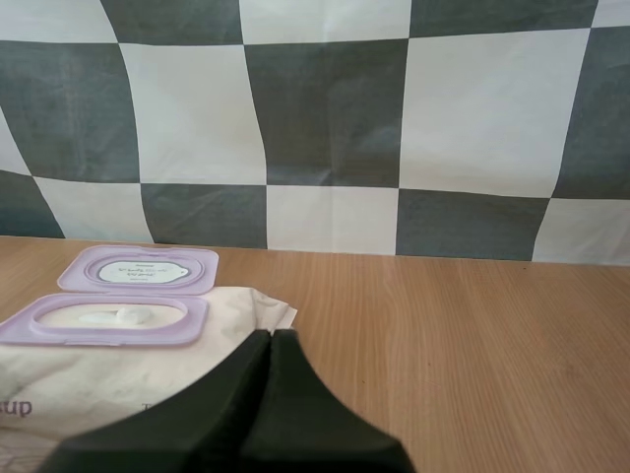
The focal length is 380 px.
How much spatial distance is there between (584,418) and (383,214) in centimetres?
26.4

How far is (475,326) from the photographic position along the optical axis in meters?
0.35

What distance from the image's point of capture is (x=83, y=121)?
45.0 centimetres

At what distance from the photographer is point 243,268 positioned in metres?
0.43

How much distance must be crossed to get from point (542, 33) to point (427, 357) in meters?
0.30

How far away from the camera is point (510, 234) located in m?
0.43

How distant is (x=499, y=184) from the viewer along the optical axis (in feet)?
1.32

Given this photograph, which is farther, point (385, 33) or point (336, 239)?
point (336, 239)

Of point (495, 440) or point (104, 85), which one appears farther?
point (104, 85)

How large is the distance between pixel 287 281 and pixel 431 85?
24.5cm

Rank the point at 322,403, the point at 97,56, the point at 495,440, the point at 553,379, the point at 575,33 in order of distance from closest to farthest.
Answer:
the point at 322,403
the point at 495,440
the point at 553,379
the point at 575,33
the point at 97,56

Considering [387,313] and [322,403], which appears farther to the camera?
[387,313]

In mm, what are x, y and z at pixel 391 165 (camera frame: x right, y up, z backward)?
(81, 83, -419)

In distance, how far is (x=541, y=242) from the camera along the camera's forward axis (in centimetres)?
42.7

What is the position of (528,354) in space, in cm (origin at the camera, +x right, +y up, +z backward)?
(17.7, -9.5, -31.8)

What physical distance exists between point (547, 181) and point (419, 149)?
0.14 meters

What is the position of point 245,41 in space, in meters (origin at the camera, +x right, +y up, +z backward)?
(-0.071, 0.196, -0.374)

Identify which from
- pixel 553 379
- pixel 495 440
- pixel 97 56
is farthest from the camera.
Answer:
pixel 97 56

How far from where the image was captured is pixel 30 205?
0.51m

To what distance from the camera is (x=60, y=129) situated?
45.6 centimetres

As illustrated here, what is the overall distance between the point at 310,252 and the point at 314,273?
42mm

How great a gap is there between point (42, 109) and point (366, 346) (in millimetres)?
461

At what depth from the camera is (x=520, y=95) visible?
14.21 inches
